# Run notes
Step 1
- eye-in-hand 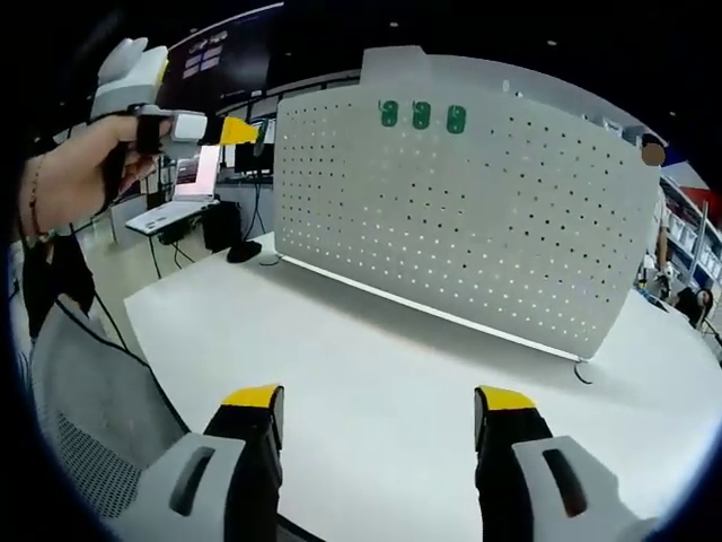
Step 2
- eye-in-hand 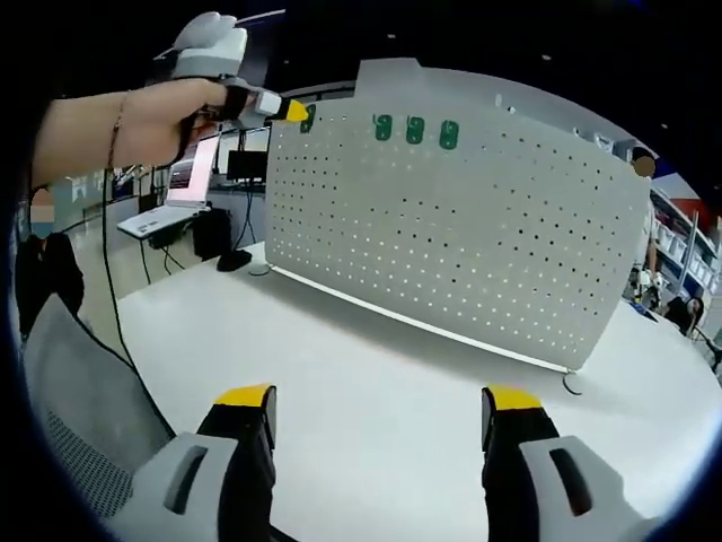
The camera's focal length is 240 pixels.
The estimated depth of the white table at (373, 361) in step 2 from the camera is 32.0 centimeters.
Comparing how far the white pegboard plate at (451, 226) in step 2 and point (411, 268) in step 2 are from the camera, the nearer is the white pegboard plate at (451, 226) in step 2.
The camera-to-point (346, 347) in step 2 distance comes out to 33.9 centimeters.
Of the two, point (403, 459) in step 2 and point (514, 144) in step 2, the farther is point (514, 144) in step 2.
